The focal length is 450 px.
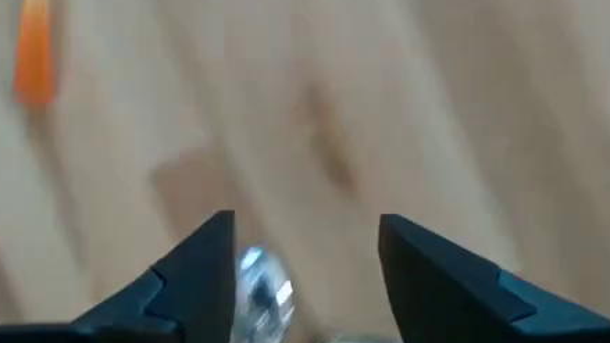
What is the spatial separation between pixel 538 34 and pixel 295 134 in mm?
101

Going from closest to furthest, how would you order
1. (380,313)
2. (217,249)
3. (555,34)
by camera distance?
(217,249), (555,34), (380,313)

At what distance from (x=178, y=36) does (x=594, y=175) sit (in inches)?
6.92

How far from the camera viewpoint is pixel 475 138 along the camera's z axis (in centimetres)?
18.2

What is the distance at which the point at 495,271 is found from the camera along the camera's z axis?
7.7cm

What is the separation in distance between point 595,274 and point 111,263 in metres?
0.20

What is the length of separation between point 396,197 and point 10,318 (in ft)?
0.64

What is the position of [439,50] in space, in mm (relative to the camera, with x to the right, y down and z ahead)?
(53, -48, 179)

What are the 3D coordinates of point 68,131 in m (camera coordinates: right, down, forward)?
(-0.108, -0.018, 0.199)

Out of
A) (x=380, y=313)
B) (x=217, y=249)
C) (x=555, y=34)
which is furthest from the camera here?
(x=380, y=313)

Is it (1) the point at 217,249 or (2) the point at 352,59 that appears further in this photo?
(2) the point at 352,59

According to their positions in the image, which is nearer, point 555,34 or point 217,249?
point 217,249

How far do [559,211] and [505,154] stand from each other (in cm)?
3.1

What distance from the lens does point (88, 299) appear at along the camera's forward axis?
0.686 ft

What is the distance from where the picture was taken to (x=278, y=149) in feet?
0.62

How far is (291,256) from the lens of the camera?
196mm

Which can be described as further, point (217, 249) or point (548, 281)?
point (548, 281)

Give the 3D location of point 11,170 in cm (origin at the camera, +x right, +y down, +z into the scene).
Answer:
(-13.9, -0.1, 20.5)

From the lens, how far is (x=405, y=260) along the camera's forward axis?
9.1 cm

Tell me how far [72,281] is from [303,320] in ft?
0.36

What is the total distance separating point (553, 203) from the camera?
7.19 inches

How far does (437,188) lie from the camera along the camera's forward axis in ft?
0.61

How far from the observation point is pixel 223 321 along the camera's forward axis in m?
0.09
